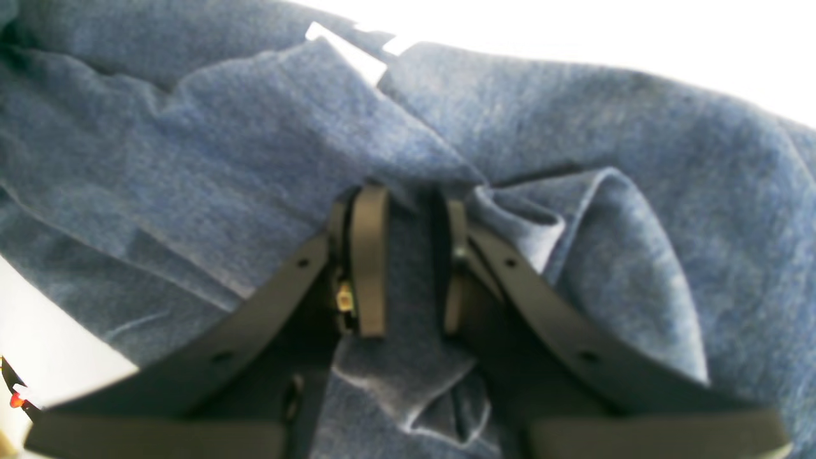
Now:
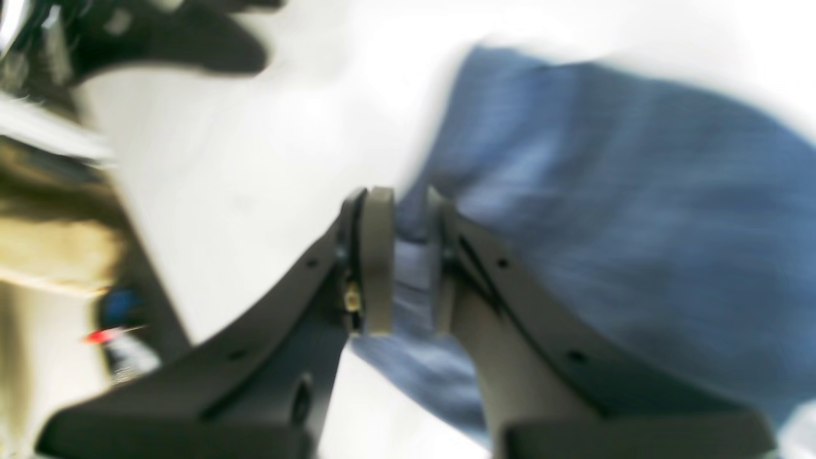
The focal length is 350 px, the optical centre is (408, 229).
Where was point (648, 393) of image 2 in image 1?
on the gripper
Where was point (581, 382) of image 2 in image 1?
on the gripper
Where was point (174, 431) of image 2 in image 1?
on the gripper
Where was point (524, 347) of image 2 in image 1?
on the gripper
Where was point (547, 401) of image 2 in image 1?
on the gripper
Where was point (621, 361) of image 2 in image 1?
on the gripper
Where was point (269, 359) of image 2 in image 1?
on the gripper
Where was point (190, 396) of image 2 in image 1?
on the gripper
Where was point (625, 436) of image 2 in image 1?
on the gripper
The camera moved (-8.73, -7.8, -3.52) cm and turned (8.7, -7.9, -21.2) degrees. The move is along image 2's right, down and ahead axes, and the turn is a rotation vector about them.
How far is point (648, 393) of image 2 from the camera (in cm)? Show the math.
Same point in image 1: it moves with the camera, so can't triangulate
Depth ≈ 4.9 cm
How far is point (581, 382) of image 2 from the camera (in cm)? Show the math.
Same point in image 1: it moves with the camera, so can't triangulate
Depth ≈ 5.1 cm
